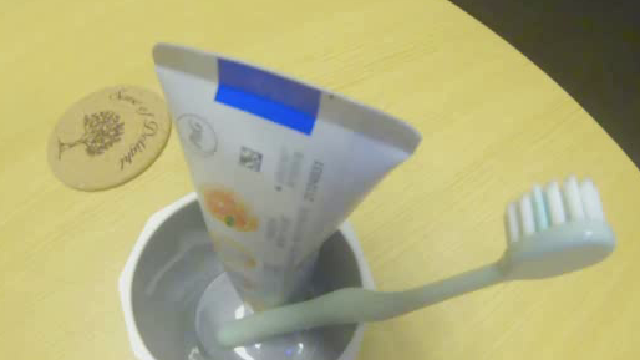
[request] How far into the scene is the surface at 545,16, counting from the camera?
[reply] 0.333 m
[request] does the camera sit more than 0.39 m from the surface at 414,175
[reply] No
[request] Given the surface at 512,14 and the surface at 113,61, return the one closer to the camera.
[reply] The surface at 113,61
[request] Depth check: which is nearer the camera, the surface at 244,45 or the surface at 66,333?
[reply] The surface at 66,333
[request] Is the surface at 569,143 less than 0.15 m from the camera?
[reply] No
